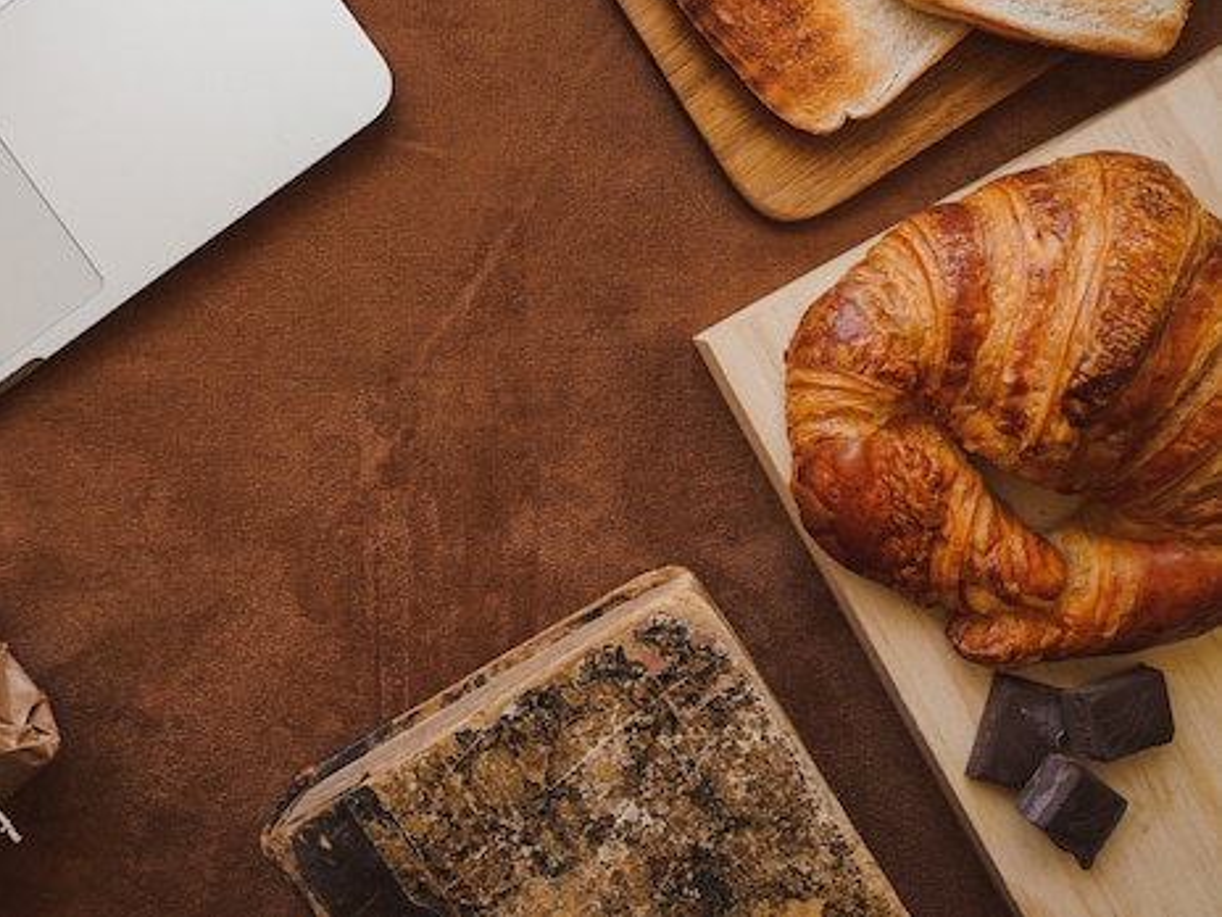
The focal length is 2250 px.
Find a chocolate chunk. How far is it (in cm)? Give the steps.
Location: (1070, 807)
Endpoints: (1036, 770), (1104, 841)
Span in pixels = √((1104 - 1036)² + (841 - 770)²) = 98 px
Actual span ≈ 3.0 cm
Distance = focal length · actual span / span in pixels = 2250 · 3.0 / 98 = 68.9 cm
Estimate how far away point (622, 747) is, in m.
0.674
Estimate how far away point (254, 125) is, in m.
0.678
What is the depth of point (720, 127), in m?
0.718
